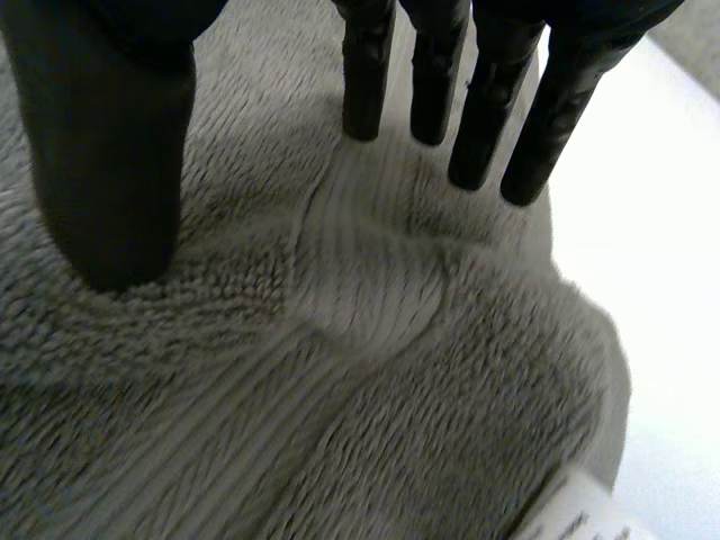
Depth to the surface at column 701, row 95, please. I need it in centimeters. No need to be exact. approx. 46 cm
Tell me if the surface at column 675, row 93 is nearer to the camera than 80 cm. yes
